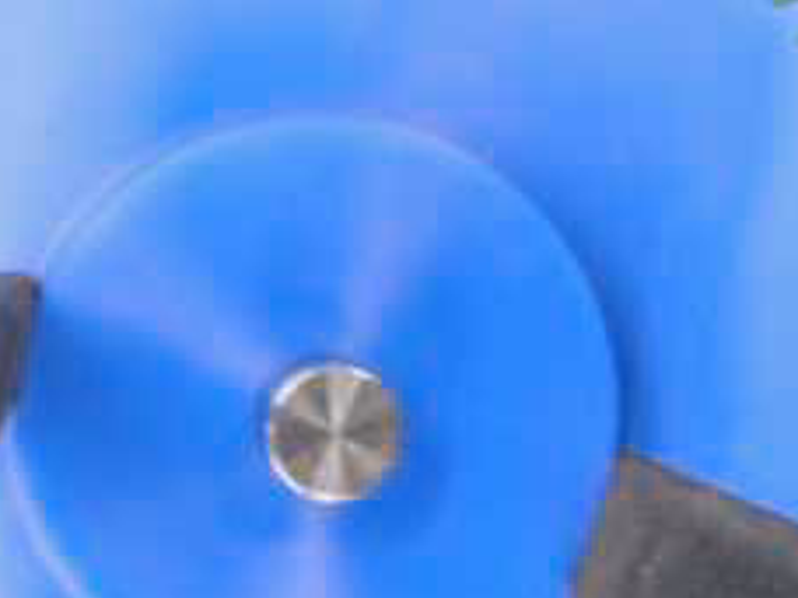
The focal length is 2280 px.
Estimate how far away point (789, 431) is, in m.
0.18
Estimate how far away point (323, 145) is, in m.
0.18
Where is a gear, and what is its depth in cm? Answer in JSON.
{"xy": [327, 36], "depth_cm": 17.7}
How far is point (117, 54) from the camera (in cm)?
17.6
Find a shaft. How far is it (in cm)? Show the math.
Pixel: (334, 431)
Opposite edges: (334, 361), (334, 505)
Size in pixels = 505 − 361 = 144 px
Actual size ≈ 1.1 cm
Depth = focal length × actual size / size in pixels = 2280 × 1.1 / 144 = 17.4 cm
